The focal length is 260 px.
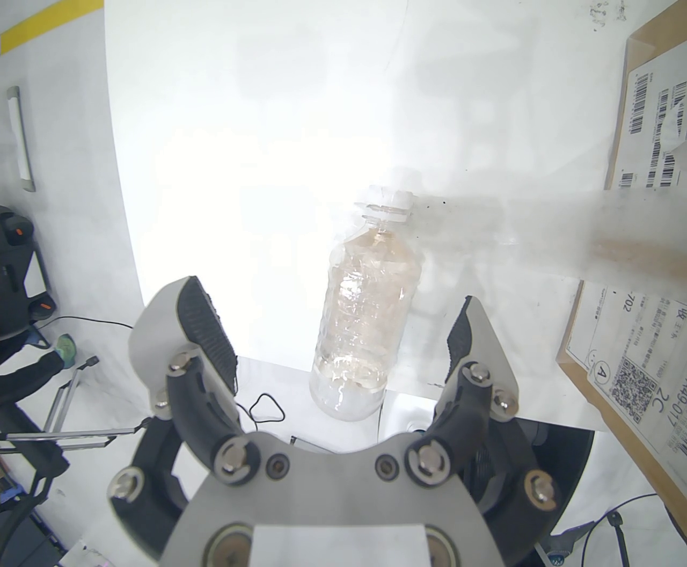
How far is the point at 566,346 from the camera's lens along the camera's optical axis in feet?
0.662

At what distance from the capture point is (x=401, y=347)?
0.243 m

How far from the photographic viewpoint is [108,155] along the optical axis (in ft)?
3.170

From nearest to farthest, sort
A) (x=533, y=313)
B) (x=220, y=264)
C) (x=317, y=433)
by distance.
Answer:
(x=533, y=313) < (x=220, y=264) < (x=317, y=433)

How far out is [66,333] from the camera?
1.402 meters

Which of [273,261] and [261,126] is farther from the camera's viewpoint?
[273,261]

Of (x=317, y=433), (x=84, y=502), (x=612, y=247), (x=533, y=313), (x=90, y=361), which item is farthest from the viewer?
(x=84, y=502)

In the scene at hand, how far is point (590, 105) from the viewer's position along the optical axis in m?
0.149

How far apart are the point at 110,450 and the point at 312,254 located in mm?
2432

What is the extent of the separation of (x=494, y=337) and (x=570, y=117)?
16.7 centimetres

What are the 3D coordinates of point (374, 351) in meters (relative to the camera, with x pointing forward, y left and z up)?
(0.196, -0.032, -0.050)

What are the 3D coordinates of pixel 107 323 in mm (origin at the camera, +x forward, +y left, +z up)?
(1277, 1177, -192)

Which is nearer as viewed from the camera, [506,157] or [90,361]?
[506,157]

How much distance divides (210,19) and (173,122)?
0.291 ft

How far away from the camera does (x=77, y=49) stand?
2.773 ft

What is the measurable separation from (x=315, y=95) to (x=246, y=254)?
0.148m

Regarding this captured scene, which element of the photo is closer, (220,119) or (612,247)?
(612,247)

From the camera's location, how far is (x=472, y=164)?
0.180 m

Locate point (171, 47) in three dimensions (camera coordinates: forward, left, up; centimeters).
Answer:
(20.4, 14.1, 20.7)

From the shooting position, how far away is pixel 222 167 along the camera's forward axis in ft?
0.748

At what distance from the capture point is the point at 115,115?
0.782ft

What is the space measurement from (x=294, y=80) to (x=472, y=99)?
0.130 meters

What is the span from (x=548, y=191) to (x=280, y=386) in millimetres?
1117
